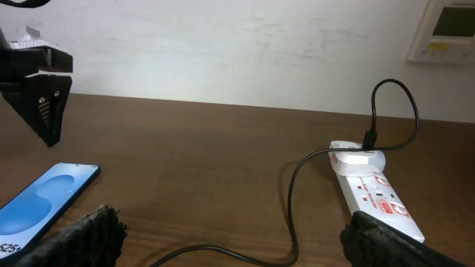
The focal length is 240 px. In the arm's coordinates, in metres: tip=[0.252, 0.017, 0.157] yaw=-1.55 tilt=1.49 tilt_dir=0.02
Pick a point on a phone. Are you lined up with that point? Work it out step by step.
Phone: pixel (32, 211)
Where the gripper would land if lowered vertically: below the image
Error right in the image ≈ -0.244 m
Error up in the image ≈ 0.140 m
Image right, in the arm's axes = (cos(yaw), sin(yaw)) = (cos(-1.55), sin(-1.55)) = (0.021, -1.000)
Image up, in the arm's axes = (-sin(yaw), cos(yaw)) = (1.000, 0.021)
Move = error right × image right + error up × image up = -0.244 × (0.021, -1.000) + 0.140 × (1.000, 0.021) = (0.135, 0.247) m
Goal = tip + move = (0.252, 0.017) + (0.135, 0.247) = (0.387, 0.264) m
Length of the move = √(0.135² + 0.247²) = 0.281 m
Lined up (within 0.02 m)? 0.281 ≥ 0.02, so no
